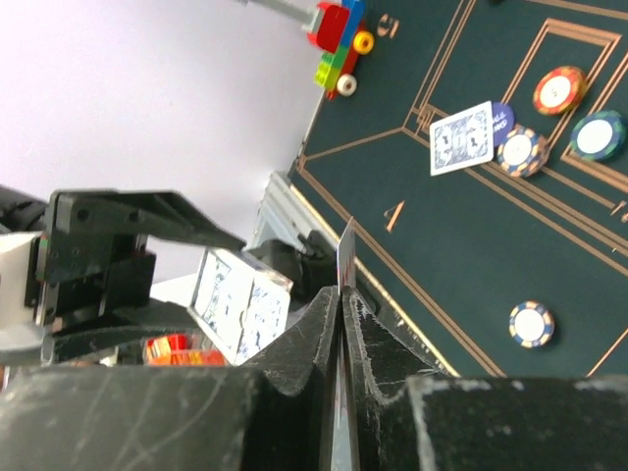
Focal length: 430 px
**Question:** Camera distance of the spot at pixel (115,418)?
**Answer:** Roughly 3.2cm

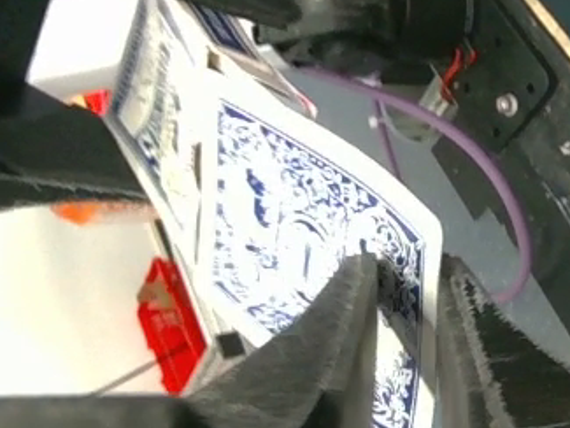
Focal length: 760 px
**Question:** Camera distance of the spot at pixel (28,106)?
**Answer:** Roughly 26.7cm

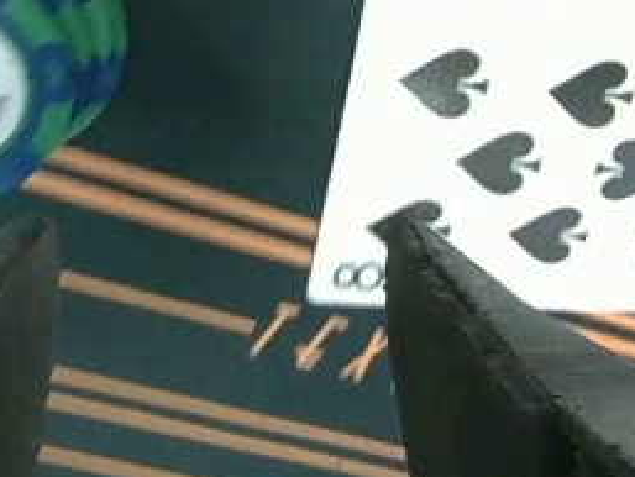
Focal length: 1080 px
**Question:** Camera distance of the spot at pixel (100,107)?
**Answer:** Roughly 16.9cm

